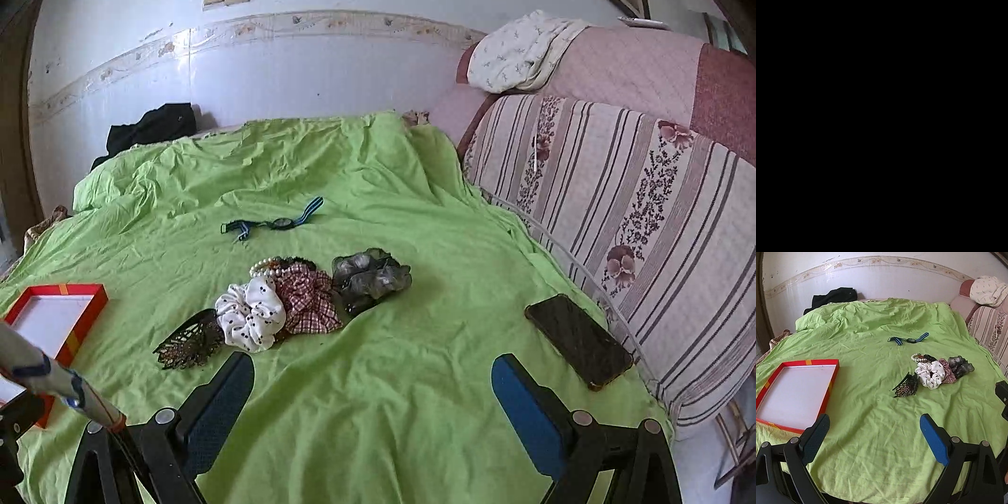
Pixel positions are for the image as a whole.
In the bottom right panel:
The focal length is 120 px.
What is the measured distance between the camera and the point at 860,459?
0.592 feet

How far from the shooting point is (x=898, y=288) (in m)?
0.739

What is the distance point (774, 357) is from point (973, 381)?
3.053 feet

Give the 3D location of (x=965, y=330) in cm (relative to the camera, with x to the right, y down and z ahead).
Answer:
(55.3, -31.6, 59.2)

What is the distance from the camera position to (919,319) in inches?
23.80

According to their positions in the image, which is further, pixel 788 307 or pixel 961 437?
pixel 788 307

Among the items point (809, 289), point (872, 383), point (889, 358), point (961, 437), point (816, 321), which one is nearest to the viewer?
point (961, 437)

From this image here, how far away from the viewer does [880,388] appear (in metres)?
0.323

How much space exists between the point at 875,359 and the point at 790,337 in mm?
584

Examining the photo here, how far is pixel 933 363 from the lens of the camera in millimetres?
320

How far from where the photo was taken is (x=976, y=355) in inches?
17.94

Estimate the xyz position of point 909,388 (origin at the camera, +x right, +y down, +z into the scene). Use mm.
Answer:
(71, 27, 302)

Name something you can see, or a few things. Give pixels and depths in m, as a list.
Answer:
- green sheet (866,426): 0.234 m
- empty red box (795,395): 0.276 m

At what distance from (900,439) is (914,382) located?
0.153 meters

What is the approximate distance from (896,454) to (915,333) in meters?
0.597

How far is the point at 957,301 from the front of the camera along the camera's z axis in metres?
0.692

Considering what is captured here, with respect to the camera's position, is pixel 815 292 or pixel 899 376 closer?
pixel 899 376

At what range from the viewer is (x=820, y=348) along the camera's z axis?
1.631 ft
